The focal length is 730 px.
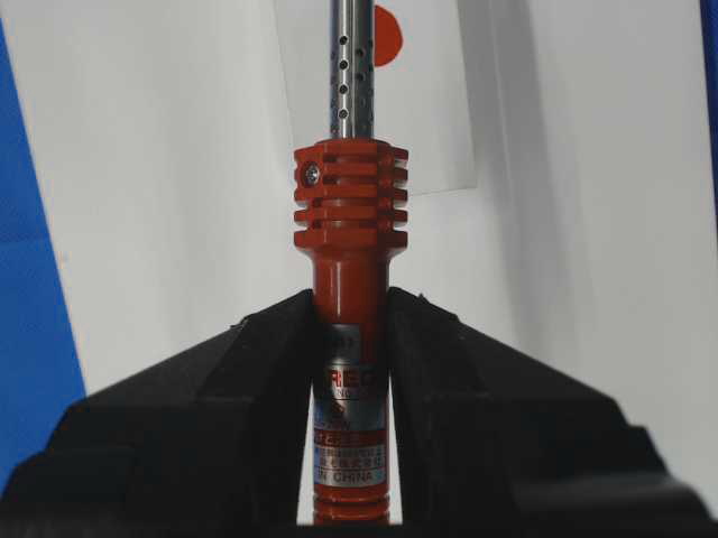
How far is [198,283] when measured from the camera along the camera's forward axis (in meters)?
0.24

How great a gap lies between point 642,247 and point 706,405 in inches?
2.54

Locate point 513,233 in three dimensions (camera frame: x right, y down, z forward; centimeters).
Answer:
(5.4, -1.6, 24.8)

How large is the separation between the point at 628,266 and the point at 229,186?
13.9cm

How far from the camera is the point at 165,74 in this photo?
0.761 feet

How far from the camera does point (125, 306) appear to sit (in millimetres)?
243

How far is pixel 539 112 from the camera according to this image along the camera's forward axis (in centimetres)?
24.2

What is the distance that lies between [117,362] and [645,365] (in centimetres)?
18.4

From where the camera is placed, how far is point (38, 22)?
22.8 centimetres

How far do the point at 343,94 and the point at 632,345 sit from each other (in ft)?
0.52

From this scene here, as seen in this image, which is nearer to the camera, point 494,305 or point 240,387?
point 240,387

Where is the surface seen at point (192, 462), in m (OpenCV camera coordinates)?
(-0.016, 0.019, 0.074)

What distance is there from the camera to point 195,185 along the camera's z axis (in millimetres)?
238

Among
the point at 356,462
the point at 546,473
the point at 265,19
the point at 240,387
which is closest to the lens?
the point at 546,473

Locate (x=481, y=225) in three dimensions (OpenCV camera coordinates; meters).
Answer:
(0.043, -0.018, 0.247)

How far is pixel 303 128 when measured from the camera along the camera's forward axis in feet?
0.74

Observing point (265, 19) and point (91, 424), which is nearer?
point (91, 424)

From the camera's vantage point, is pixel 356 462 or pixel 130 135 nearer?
pixel 356 462

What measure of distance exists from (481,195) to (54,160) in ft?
0.46

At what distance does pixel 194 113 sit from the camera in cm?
23.5

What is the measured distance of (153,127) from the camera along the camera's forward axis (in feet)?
0.77

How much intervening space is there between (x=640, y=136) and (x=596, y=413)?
0.19 meters

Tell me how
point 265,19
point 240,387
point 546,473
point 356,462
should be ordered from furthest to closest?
point 265,19 > point 356,462 > point 240,387 > point 546,473
